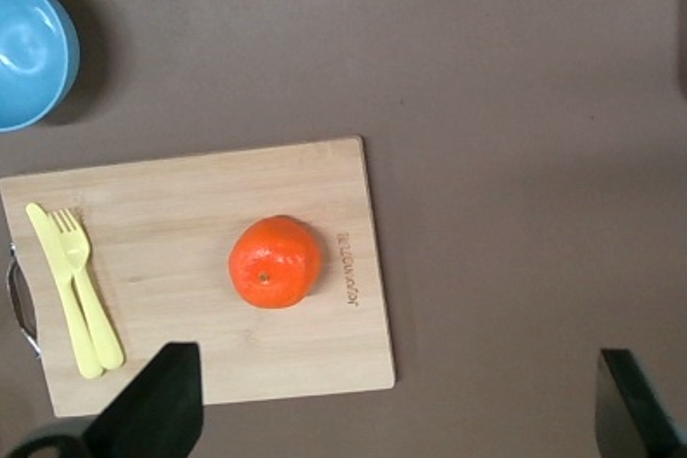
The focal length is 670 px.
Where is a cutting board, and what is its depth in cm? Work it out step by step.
Location: (165, 221)
Endpoints: (32, 301), (377, 262)
Size in pixels = sqrt((377 - 32)^2 + (301 - 262)^2) = 347 px
Actual size: about 32.4 cm
Depth = focal length * actual size / size in pixels = 670 * 32.4 / 347 = 62.6 cm
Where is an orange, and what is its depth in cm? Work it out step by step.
Location: (276, 254)
Endpoints: (229, 261), (320, 261)
Size in pixels = 320 - 229 = 91 px
Actual size: about 7.3 cm
Depth = focal length * actual size / size in pixels = 670 * 7.3 / 91 = 53.7 cm
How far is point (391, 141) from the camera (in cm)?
59.7
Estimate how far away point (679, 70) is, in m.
0.58
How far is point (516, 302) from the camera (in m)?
0.62
